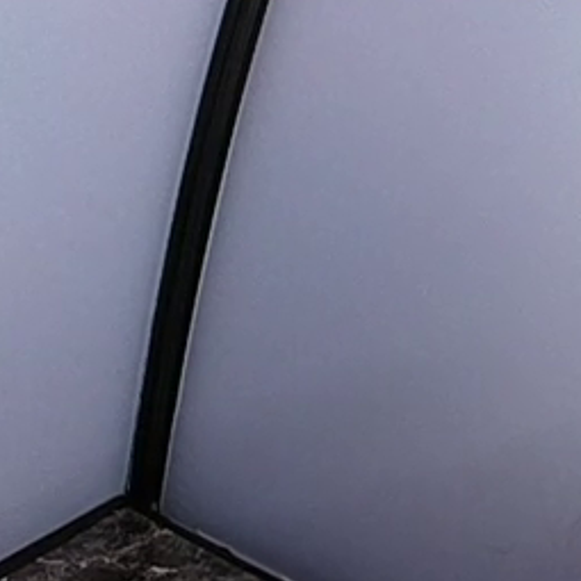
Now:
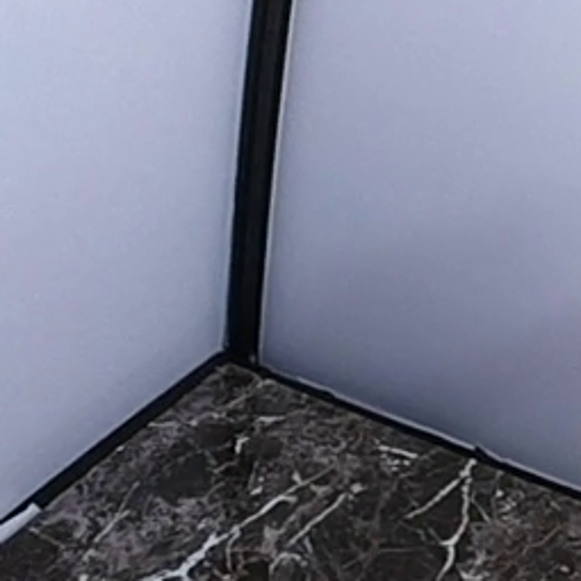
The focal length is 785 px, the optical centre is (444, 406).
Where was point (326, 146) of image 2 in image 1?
[248, 296]
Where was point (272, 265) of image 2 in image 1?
[181, 412]
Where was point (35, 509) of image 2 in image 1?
out of view
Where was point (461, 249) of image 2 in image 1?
[373, 415]
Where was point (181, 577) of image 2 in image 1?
out of view
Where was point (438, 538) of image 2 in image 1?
out of view
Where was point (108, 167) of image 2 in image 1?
[23, 286]
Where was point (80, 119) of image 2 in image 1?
[1, 231]
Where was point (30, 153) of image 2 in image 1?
out of view
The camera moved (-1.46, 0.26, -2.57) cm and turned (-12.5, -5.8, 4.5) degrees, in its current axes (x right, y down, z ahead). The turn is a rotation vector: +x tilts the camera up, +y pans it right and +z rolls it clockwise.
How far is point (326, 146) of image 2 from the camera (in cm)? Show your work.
Same point in image 1: (248, 296)
Lens distortion: too large to triangulate
Estimated depth ~ 76.9 cm
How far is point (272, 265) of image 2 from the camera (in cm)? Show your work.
Same point in image 1: (181, 412)
Lens distortion: too large to triangulate
Estimated depth ~ 86.4 cm
